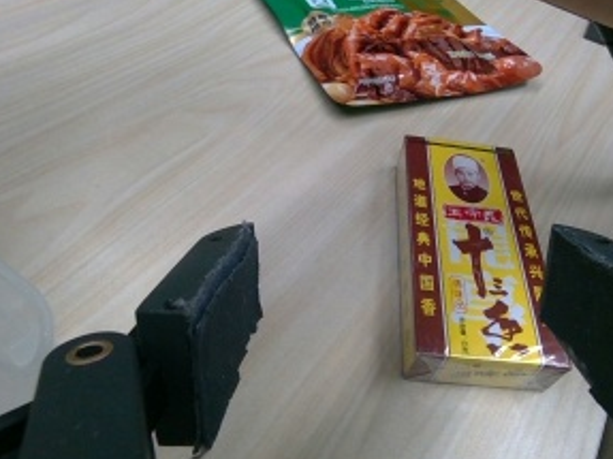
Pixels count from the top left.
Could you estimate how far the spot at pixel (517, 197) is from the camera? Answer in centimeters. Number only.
20.9

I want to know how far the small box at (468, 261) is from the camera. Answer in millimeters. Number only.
184

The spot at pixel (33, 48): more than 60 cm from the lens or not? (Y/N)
N.

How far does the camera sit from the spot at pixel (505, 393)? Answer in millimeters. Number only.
176

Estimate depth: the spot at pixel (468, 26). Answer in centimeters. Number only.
34.9

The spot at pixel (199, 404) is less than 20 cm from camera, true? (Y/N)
Y.

